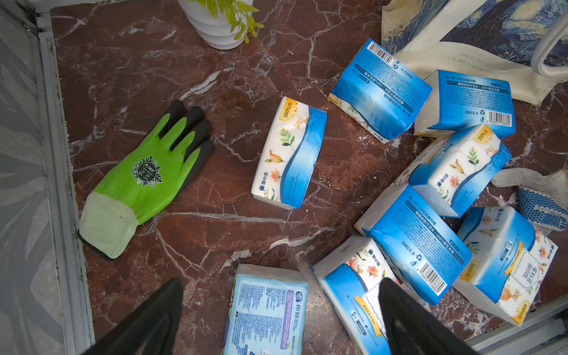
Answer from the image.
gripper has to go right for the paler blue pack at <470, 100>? yes
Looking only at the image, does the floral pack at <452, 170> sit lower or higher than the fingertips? higher
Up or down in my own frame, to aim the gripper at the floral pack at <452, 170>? down
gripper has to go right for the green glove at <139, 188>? no
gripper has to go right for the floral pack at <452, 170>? yes
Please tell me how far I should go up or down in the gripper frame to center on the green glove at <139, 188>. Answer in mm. down 62 millimeters
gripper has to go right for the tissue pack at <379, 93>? yes
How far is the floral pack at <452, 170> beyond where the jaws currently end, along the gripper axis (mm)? approximately 191 millimeters
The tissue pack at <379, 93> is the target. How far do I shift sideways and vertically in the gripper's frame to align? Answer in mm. right 149 millimeters; up 57 millimeters
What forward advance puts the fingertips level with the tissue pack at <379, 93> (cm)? approximately 26.4 centimeters
